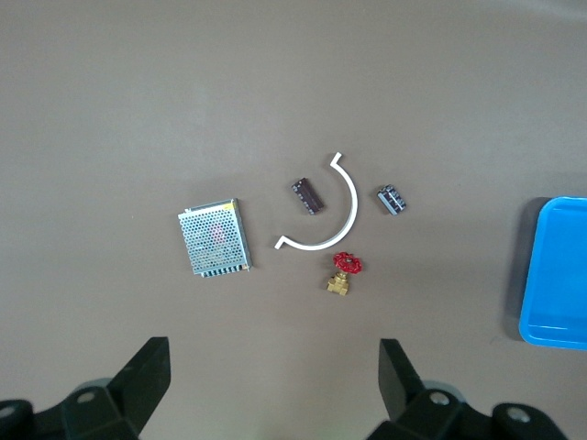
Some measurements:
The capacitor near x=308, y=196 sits 61.1 cm from the camera.
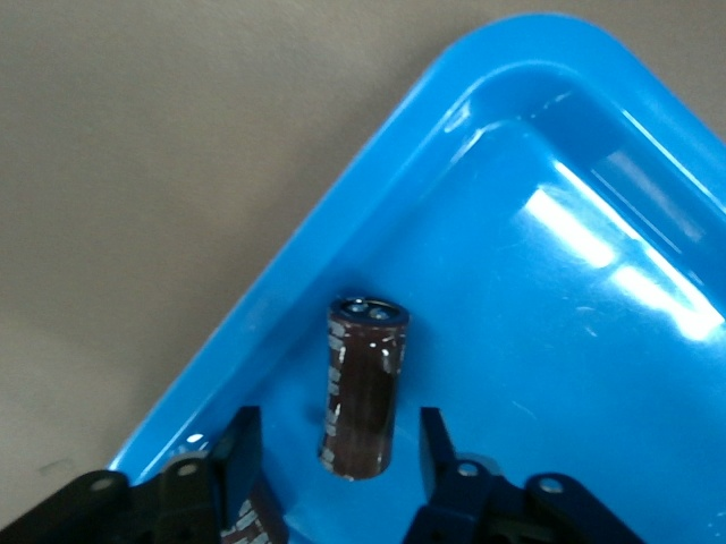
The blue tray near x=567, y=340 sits 16.6 cm from the camera.
